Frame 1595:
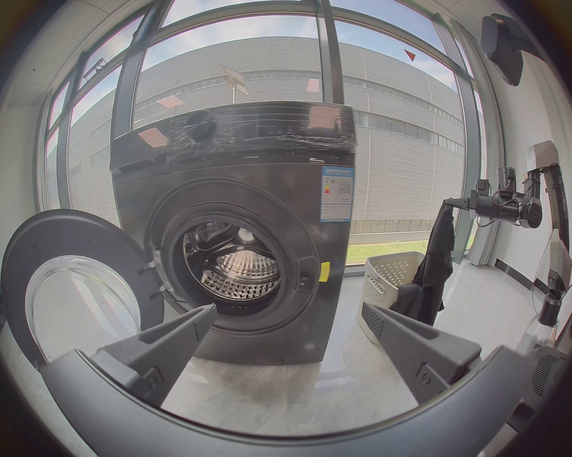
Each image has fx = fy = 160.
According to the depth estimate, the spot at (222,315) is 402 mm from the camera.
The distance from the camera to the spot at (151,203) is 288 mm.
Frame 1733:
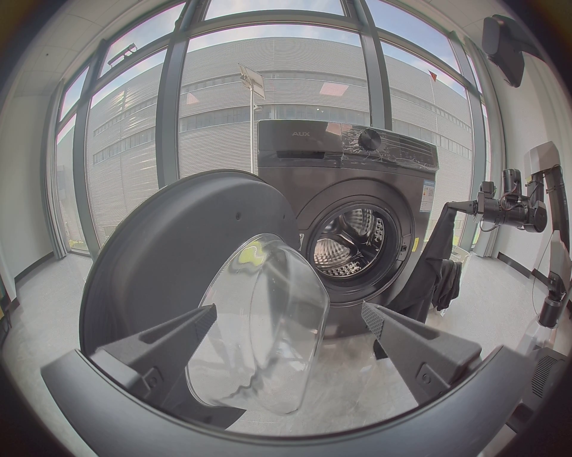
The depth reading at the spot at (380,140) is 346 mm.
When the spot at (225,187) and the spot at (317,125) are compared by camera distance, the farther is the spot at (317,125).
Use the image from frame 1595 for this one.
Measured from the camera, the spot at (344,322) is 681 mm away.
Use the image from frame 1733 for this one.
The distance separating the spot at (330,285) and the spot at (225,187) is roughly 486 mm.
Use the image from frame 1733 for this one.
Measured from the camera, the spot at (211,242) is 140 mm away.
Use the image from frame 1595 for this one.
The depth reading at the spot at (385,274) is 699 mm.
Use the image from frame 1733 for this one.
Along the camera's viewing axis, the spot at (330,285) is 510 mm out.
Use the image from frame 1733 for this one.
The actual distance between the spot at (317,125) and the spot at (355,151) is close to 120 mm.
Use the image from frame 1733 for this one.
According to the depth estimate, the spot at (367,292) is 525 mm from the camera.
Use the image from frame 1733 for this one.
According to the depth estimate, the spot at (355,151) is 361 mm from the camera.
